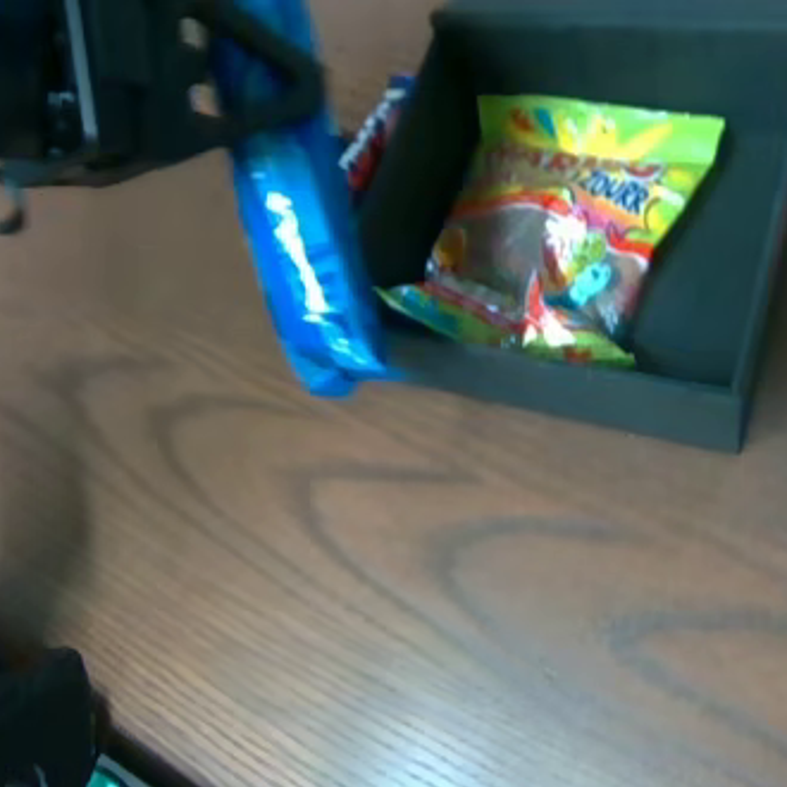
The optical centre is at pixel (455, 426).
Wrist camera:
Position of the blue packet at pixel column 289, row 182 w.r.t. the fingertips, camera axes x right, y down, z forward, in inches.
(-2.5, -5.0, 7.8)
